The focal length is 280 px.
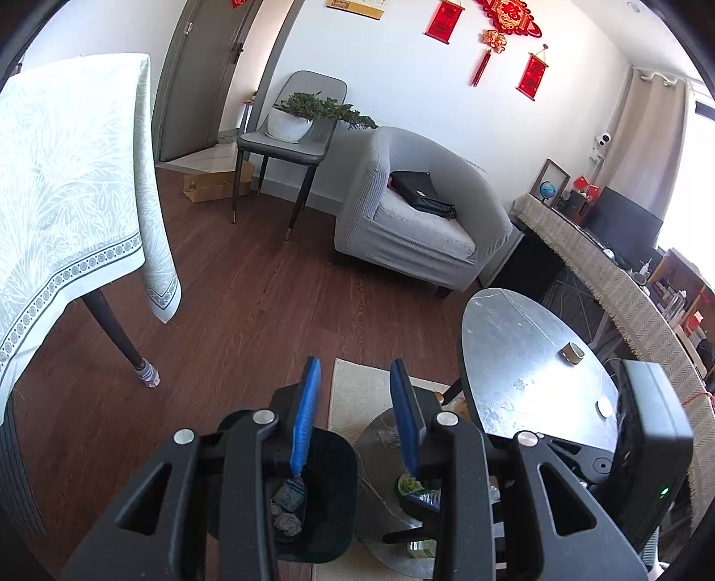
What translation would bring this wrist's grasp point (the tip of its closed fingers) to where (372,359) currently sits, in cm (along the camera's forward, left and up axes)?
(79.0, -5.9, -18.2)

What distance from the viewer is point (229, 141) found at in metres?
2.342

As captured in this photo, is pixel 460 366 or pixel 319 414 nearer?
pixel 460 366

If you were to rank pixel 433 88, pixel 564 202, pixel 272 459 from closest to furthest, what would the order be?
pixel 272 459 → pixel 433 88 → pixel 564 202

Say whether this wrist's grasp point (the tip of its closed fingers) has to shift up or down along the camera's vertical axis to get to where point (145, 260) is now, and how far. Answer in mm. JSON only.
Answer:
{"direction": "up", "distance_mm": 89}

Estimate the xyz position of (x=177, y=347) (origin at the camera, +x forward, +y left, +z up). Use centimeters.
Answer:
(67.2, 51.9, -15.1)

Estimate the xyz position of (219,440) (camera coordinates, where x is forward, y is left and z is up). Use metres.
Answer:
(0.068, 0.042, -0.045)

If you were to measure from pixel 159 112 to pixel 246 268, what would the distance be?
61.07 inches

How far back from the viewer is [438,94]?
1.186 metres

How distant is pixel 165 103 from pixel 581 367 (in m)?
2.478

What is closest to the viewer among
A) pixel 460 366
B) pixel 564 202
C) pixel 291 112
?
pixel 460 366

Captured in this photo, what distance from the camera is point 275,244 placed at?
48.49 inches

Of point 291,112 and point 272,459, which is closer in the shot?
point 272,459

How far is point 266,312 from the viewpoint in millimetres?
910

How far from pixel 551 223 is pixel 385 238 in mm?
1005

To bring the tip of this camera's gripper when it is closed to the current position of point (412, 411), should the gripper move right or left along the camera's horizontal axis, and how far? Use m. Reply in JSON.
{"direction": "right", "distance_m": 0.019}

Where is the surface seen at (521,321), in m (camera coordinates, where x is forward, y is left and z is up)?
(0.389, -0.272, -0.042)

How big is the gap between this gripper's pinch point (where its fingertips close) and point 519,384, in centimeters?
24.5

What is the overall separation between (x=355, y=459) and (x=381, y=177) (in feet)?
2.896

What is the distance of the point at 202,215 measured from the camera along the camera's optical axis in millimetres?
1211

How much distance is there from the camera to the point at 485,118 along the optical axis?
1.236 meters

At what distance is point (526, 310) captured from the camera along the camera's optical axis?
430 millimetres

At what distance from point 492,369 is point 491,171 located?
1.607 meters

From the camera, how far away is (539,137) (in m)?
1.235

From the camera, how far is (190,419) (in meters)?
0.542

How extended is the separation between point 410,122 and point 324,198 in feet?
2.296

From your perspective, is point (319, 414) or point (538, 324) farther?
point (319, 414)
